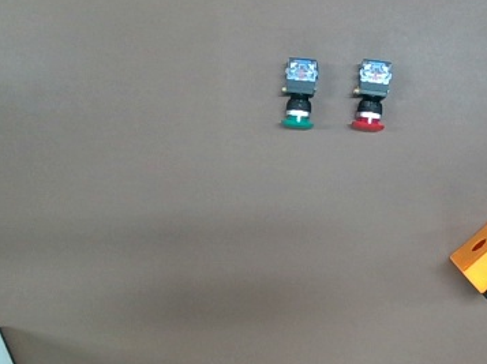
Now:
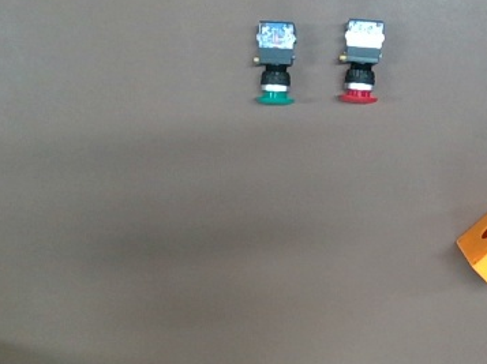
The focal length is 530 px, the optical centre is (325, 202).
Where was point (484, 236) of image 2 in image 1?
[474, 249]
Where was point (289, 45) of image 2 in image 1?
[312, 79]
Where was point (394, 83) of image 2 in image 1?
[399, 116]
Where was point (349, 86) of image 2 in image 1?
[361, 115]
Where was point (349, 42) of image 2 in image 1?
[363, 78]
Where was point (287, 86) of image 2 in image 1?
[308, 112]
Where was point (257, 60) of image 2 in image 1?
[284, 90]
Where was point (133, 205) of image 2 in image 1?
[166, 211]
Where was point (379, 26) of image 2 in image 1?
[388, 66]
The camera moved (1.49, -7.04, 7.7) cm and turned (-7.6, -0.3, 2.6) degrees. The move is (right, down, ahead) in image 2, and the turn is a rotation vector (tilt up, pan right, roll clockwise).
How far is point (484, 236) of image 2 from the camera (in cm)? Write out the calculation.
In image 1: (474, 249)
Lens distortion: small
With the camera's turn undone = (474, 249) rotated by (7.6, 0.3, -2.6) degrees = (477, 172)
Shift in y = 172 − 236 = -64 px
Pixels from centre = 172 − 202 = -30 px
Depth = (focal length × move down − pixels from centre × move ahead) / shift = (530 × (-7.04) − (-30) × 7.7) / (-64) = (-3731.2 − (-231)) / (-64) = -3500.2 / (-64) = 54.7 cm
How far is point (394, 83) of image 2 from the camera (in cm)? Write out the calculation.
In image 1: (399, 116)
Lens distortion: small
With the camera's turn undone = (399, 116) rotated by (7.6, 0.3, -2.6) degrees = (398, 38)
Shift in y = 38 − 83 = -45 px
Pixels from centre = 38 − 202 = -164 px
Depth = (focal length × move down − pixels from centre × move ahead) / shift = (530 × (-7.04) − (-164) × 7.7) / (-45) = (-3731.2 − (-1262.8)) / (-45) = -2468.4 / (-45) = 54.9 cm
